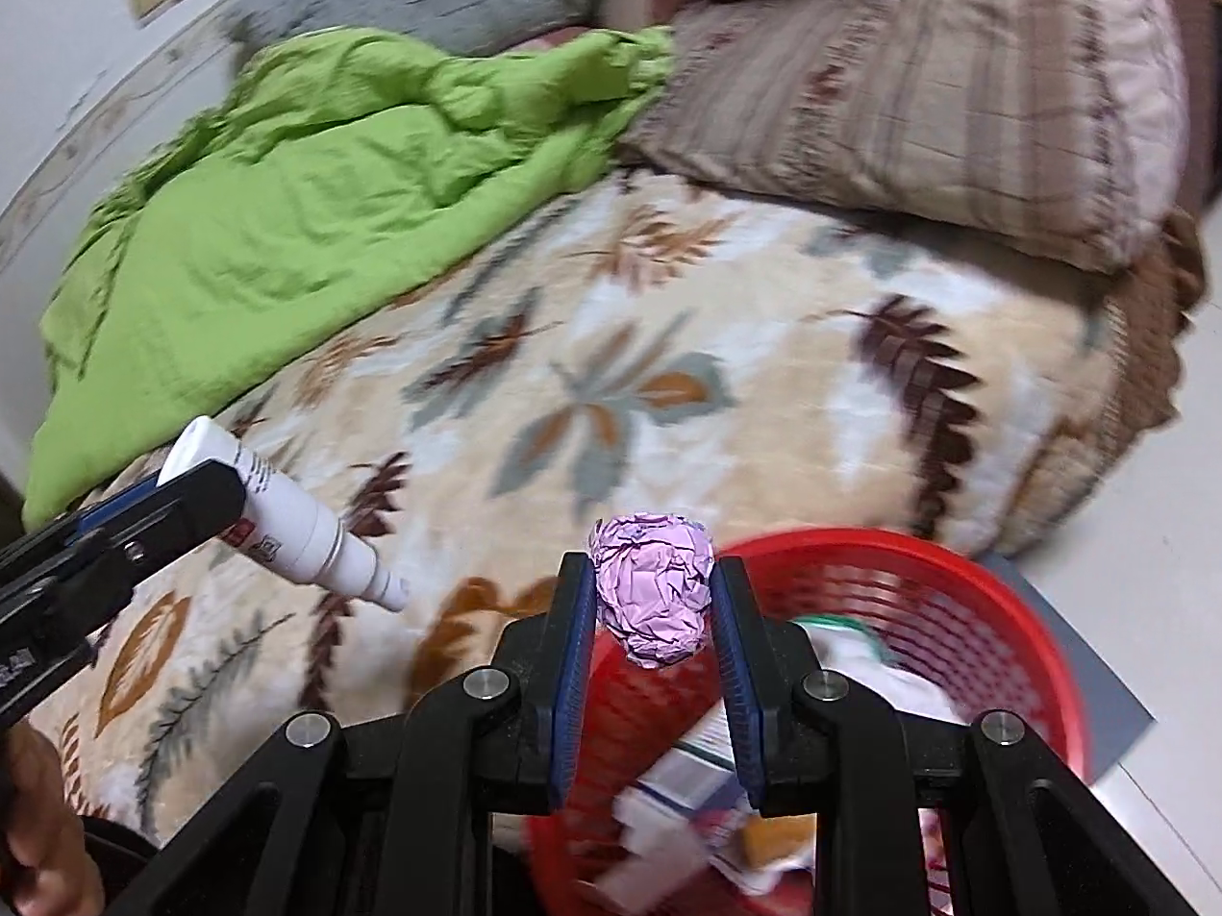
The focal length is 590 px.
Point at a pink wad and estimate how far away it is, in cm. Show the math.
Position in the image: (649, 558)
Edge pixels: (644, 513), (668, 664)
Apparent span = sqrt((668 - 644)^2 + (664 - 513)^2) = 153 px
Actual span: about 3.2 cm
Distance from the camera = focal length * actual span / apparent span = 590 * 3.2 / 153 = 12.3 cm
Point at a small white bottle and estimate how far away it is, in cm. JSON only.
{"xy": [286, 528], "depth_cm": 15.2}
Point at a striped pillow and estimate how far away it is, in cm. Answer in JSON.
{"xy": [996, 81], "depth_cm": 27.8}
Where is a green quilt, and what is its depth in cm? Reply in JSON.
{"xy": [356, 163], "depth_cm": 70.8}
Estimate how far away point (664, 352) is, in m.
0.39
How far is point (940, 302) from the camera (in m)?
0.33
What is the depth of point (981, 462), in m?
0.29
